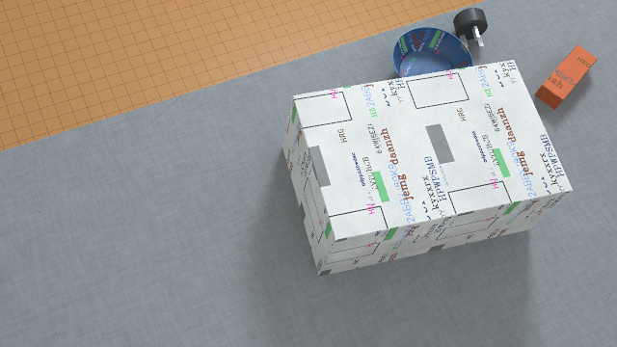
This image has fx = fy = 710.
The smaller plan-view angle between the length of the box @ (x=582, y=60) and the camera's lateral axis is 49°.
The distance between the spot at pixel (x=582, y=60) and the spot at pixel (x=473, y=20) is 15.5cm.
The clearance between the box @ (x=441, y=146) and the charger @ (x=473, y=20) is 9.0cm.
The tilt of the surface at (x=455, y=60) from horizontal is 57°.
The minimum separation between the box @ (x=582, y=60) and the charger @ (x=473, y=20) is 9.1cm.
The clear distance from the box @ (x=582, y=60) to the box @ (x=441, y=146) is 8.3cm.
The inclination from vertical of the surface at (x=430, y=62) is 90°.
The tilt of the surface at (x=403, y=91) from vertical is 90°.
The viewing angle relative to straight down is 27°.
